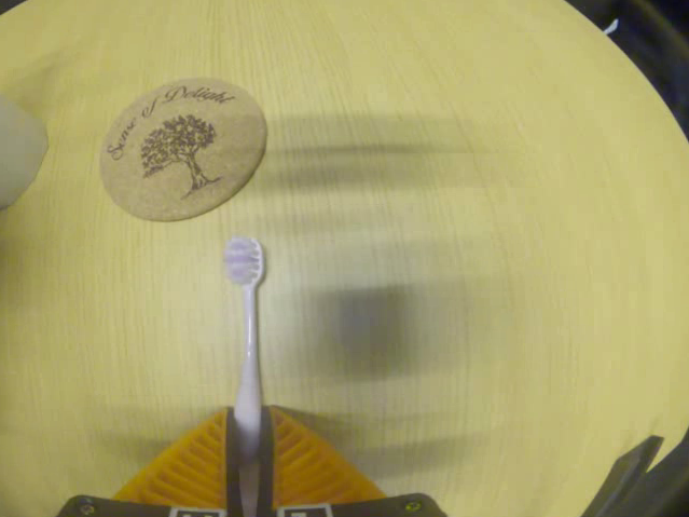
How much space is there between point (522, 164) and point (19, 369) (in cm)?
27.5

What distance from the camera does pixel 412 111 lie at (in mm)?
158

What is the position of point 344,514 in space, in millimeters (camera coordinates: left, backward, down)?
(-6, -64, 67)

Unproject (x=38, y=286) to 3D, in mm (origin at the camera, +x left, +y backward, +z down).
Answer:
(142, -121, 11)

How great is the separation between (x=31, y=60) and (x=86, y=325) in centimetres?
26.8

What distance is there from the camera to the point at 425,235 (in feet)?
0.467

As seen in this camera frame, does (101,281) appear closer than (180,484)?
No

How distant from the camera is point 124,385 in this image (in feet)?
0.379

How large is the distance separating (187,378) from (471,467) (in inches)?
5.13

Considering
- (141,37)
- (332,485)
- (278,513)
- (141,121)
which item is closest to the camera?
(278,513)

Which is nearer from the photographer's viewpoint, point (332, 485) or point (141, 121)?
point (332, 485)

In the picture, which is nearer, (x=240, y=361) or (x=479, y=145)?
(x=240, y=361)

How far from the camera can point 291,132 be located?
0.489ft

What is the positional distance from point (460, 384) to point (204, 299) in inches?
4.31

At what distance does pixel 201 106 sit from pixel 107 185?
6.1cm

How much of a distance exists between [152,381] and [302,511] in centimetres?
8.8

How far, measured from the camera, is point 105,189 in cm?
13.2

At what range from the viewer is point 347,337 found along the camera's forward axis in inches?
5.11

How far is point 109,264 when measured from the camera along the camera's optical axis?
127 millimetres

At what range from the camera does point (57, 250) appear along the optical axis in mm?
126

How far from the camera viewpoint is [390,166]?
0.488ft

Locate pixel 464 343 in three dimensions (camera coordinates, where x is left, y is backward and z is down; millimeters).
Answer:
(-50, -134, 36)

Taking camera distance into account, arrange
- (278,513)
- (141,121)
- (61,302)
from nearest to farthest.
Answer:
(278,513) → (61,302) → (141,121)
